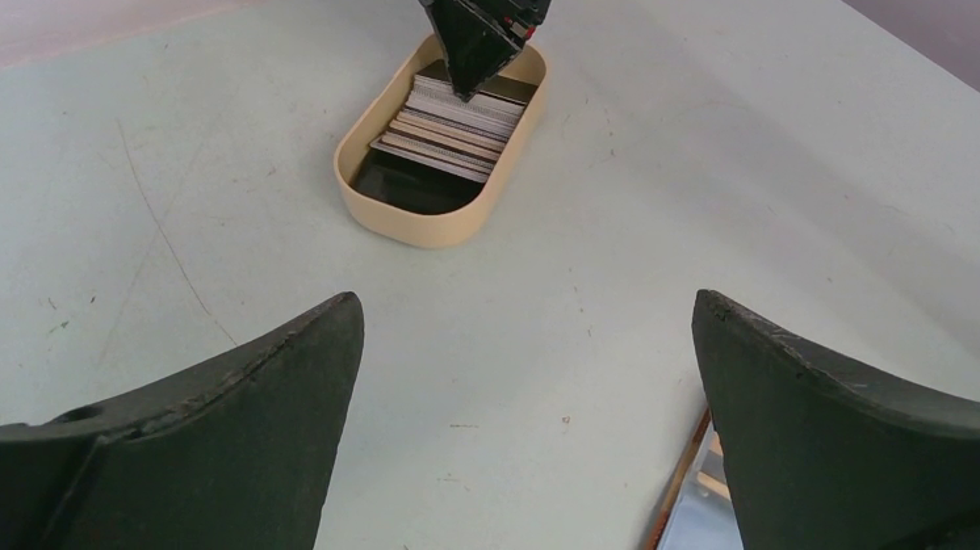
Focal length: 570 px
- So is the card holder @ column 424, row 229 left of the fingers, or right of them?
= left
